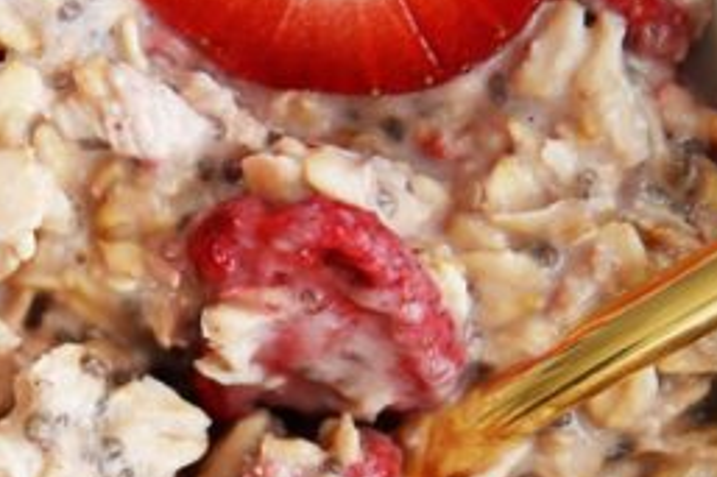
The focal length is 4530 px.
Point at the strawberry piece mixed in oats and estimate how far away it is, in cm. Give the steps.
Position in the image: (319, 311)
Endpoints: (188, 252), (461, 375)
Span in pixels = √((461 − 188)² + (375 − 252)²) = 299 px
True span ≈ 2.0 cm
Depth = focal length × true span ÷ span in pixels = 4530 × 2.0 ÷ 299 = 30.3 cm
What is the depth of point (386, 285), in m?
0.29
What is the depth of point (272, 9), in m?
0.30
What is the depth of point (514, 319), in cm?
29.9
